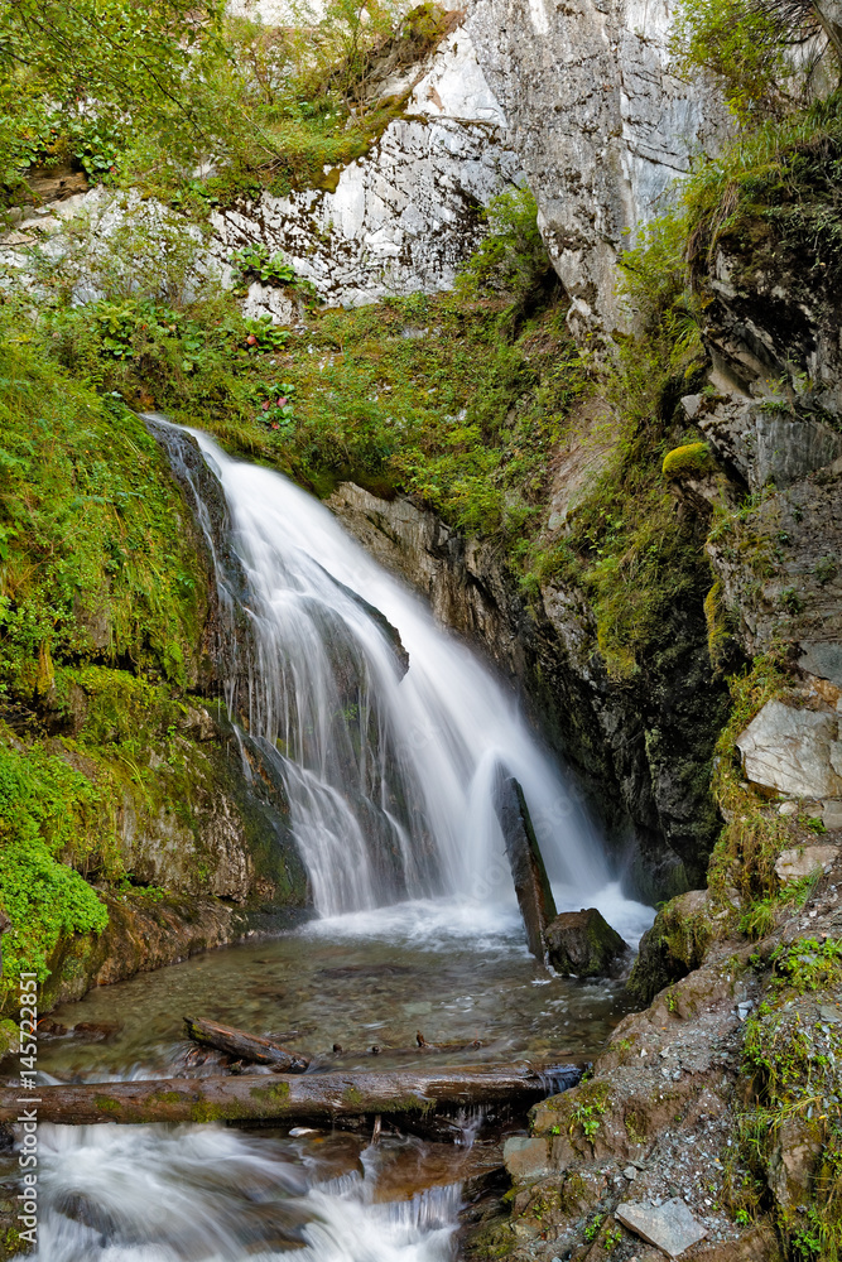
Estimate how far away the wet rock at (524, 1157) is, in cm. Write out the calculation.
Endpoints: (503, 1159), (548, 1159)
Physical size: about 19.3 cm
Size in pixels = 548 - 503 = 45 px
Focal length: about 750 px
Depth = focal length * physical size / size in pixels = 750 * 19.3 / 45 = 321.7 cm
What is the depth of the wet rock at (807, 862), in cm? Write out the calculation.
Endpoints: (774, 867), (838, 856)
Physical size: about 32.7 cm
Size in pixels = sqrt((838 - 774)^2 + (867 - 856)^2) = 65 px
Depth = focal length * physical size / size in pixels = 750 * 32.7 / 65 = 377.3 cm
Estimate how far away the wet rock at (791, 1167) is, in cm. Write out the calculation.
Endpoints: (804, 1120), (783, 1206)
Physical size: about 30.6 cm
Size in pixels = sqrt((804 - 783)^2 + (1206 - 1120)^2) = 89 px
Depth = focal length * physical size / size in pixels = 750 * 30.6 / 89 = 257.9 cm
